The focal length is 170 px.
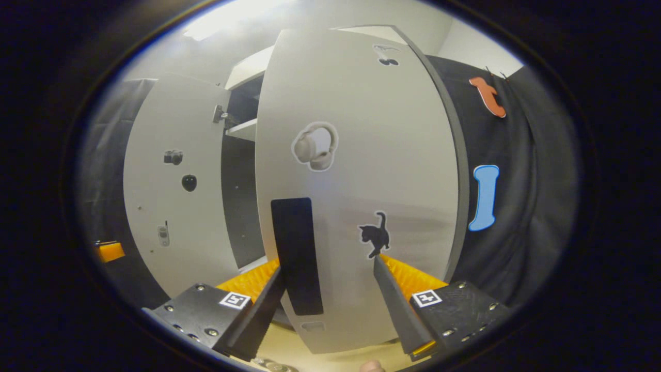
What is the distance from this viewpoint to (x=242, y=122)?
38.3cm

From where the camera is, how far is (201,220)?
279 millimetres

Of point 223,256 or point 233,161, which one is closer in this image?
point 223,256

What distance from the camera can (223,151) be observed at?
1.139 feet

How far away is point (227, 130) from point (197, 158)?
126 mm

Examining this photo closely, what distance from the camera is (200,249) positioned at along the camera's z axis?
26.2 centimetres

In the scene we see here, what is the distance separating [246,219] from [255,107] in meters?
0.386

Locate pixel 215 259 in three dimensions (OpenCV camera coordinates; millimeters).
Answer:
(-278, 191, 296)

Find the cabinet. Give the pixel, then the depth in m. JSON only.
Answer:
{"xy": [240, 170], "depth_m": 0.404}

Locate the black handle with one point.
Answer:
(295, 256)

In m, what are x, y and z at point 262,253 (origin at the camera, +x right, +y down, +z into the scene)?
(-0.216, 0.228, 0.454)

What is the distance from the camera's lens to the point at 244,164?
1.366 ft

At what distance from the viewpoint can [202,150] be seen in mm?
280

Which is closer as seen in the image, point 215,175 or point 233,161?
point 215,175

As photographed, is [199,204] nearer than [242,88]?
Yes

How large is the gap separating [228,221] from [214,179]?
0.130 m

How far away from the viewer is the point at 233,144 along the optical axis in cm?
37.3

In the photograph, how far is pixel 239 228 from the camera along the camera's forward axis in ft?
1.280

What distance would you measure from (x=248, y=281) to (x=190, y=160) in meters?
0.320
